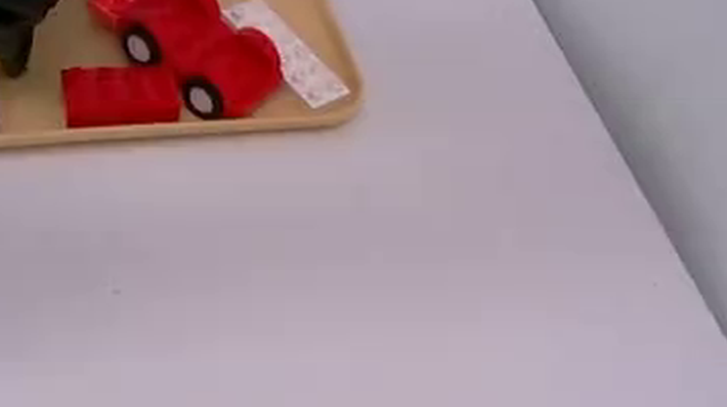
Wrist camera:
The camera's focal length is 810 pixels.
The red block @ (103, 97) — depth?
44.5 centimetres
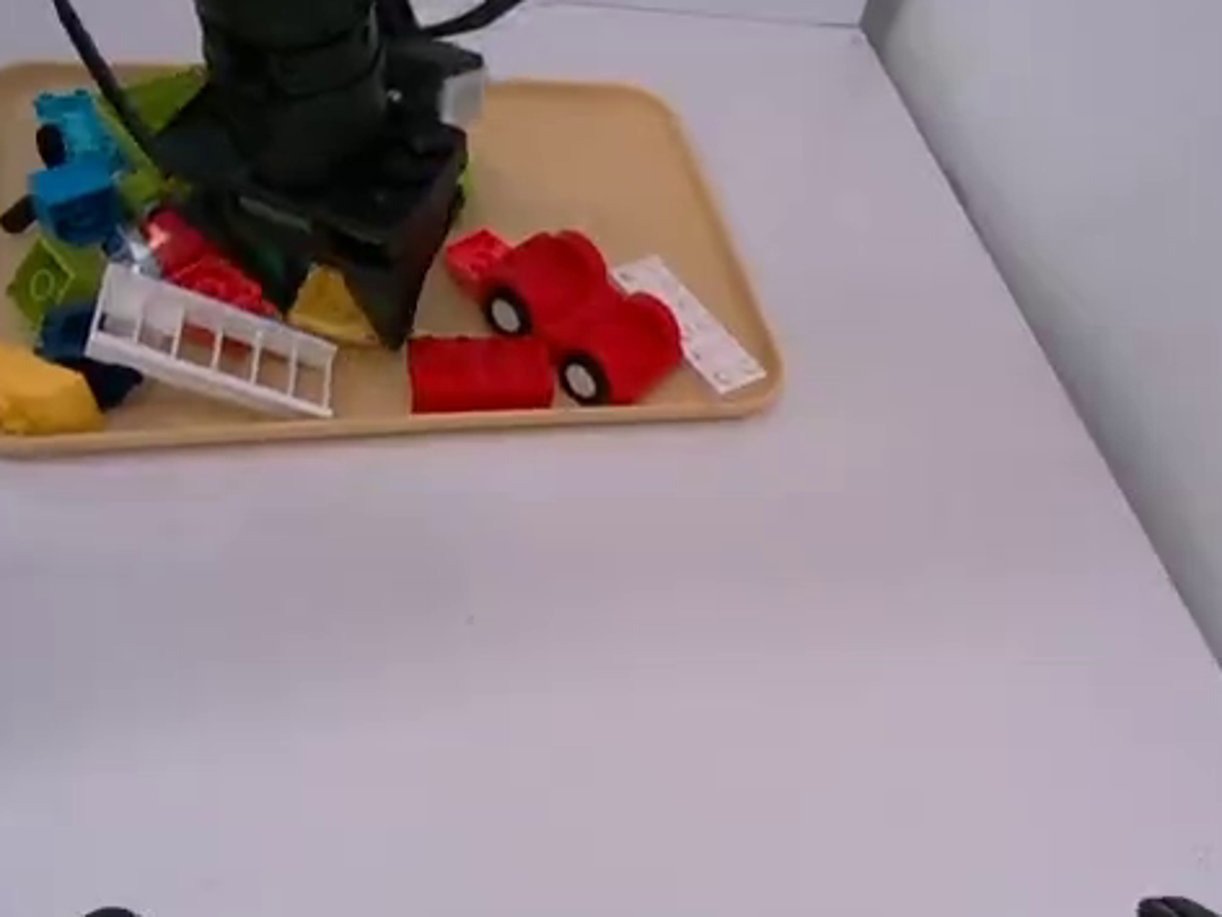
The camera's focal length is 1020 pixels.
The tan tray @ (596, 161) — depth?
59.1 centimetres
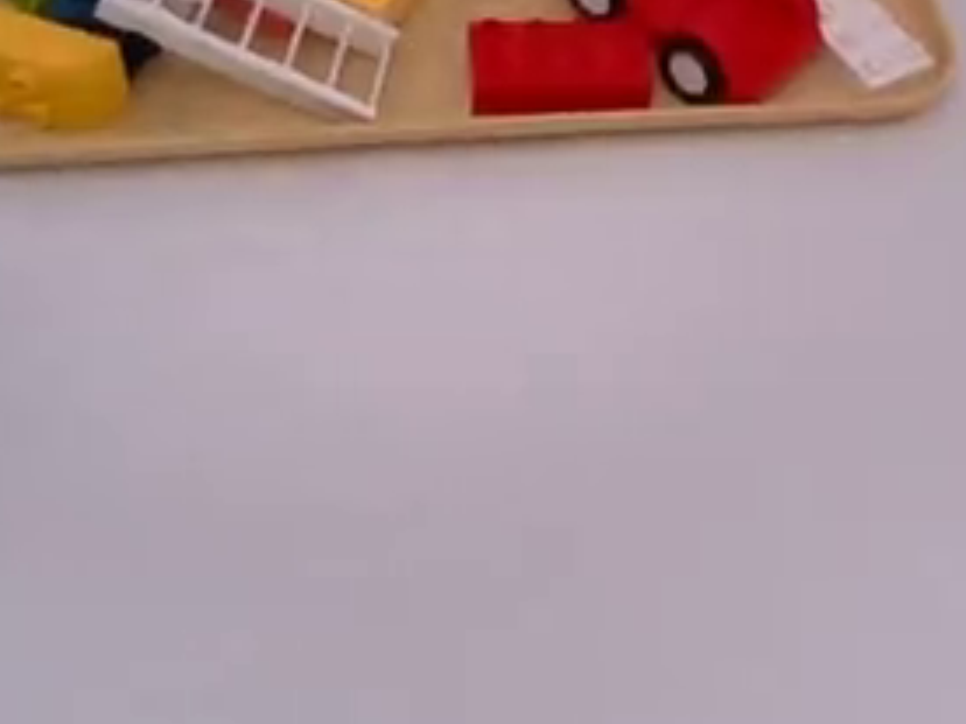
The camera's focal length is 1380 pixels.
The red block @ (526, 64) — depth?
48.0 centimetres
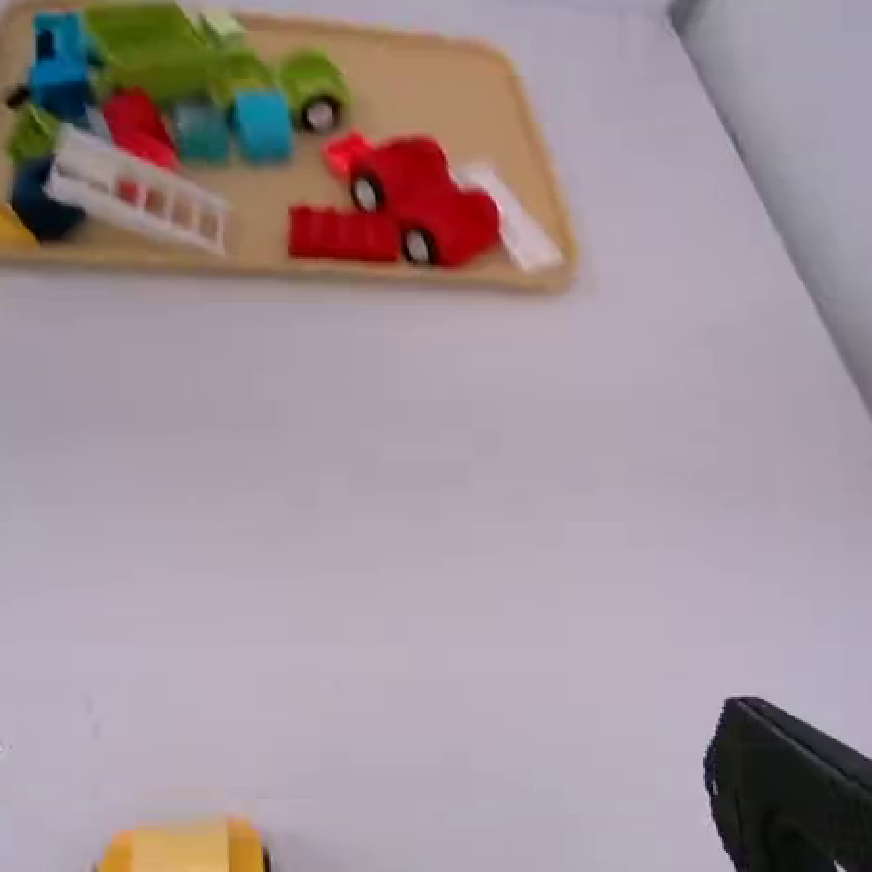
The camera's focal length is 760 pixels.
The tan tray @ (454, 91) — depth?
56.8 centimetres
